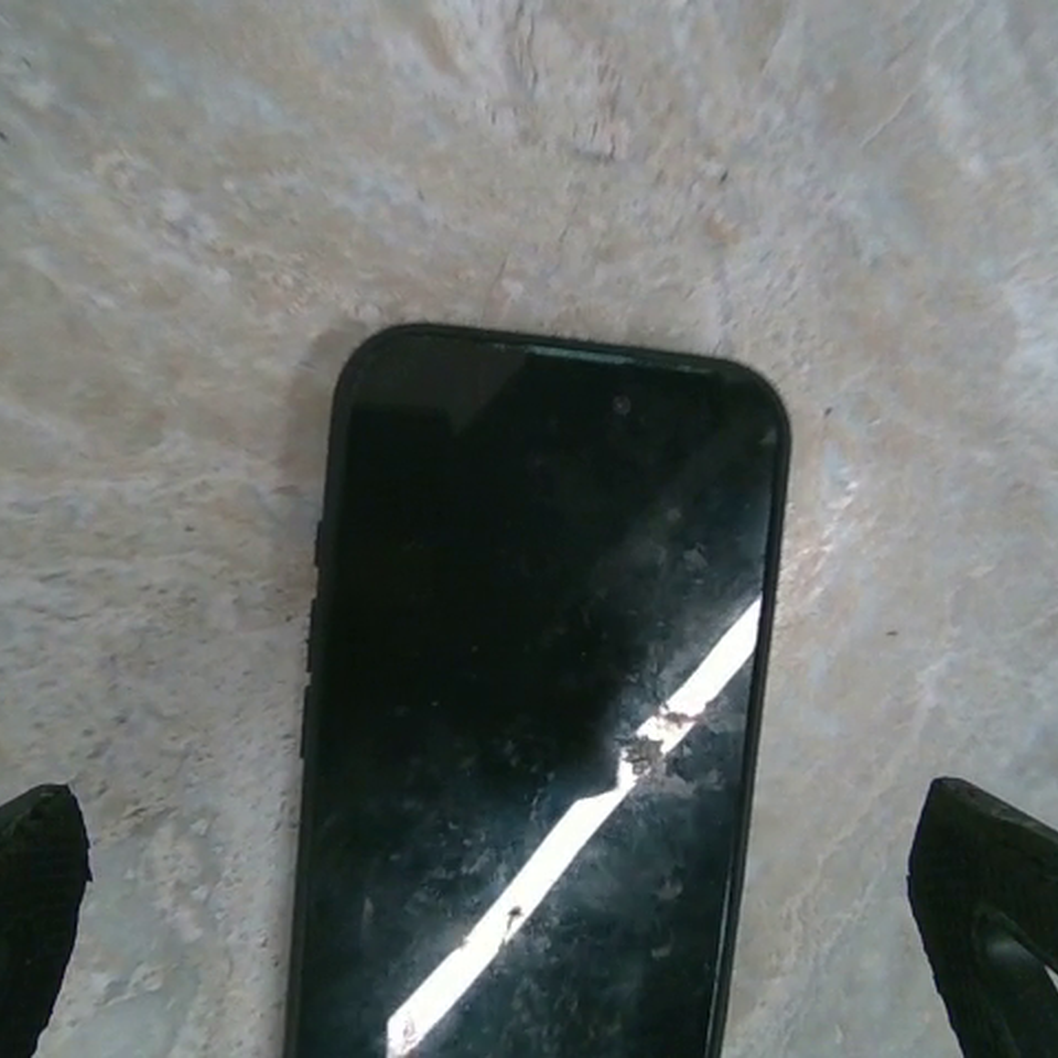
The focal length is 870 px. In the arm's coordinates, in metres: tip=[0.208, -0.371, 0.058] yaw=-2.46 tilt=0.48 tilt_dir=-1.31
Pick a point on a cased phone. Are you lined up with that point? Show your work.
Cased phone: pixel (534, 708)
Going straight down, the gripper lands at: (440, 727)
Gap right in the image ≈ 0.015 m
Gap up in the image ≈ 0.002 m
Image right, in the arm's axes = (cos(yaw), sin(yaw)) = (cos(-2.46), sin(-2.46)) = (-0.777, -0.630)
Image up, in the arm's axes = (-sin(yaw), cos(yaw)) = (0.630, -0.777)
Move = gap right · image right + gap up · image up = 0.015 · (-0.777, -0.630) + 0.002 · (0.630, -0.777) = (-0.010, -0.011) m
New position = tip + move = (0.208, -0.371) + (-0.010, -0.011) = (0.198, -0.382) m
Length of the move = √((-0.010)² + (-0.011)²) = 0.015 m
Lined up (within 0.02 m)? 0.015 < 0.02, so yes
